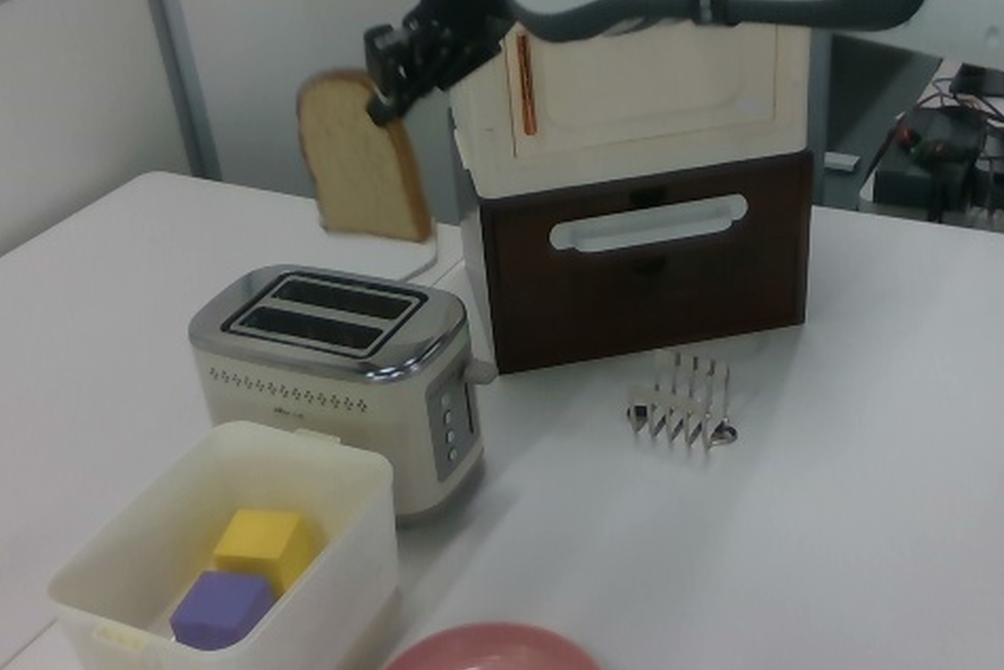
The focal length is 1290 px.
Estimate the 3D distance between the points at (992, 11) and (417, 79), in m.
0.453
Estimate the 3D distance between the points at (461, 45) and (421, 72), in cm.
3.7
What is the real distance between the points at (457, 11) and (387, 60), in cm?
6.3
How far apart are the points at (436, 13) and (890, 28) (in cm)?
36.3
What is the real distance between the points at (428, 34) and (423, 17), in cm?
1.3
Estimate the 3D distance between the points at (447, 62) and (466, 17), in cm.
7.5
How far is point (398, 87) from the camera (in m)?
0.988
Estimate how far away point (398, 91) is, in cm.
98.9
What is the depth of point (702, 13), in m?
0.702
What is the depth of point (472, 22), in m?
0.915
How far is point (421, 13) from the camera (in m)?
0.928
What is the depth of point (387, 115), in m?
1.015
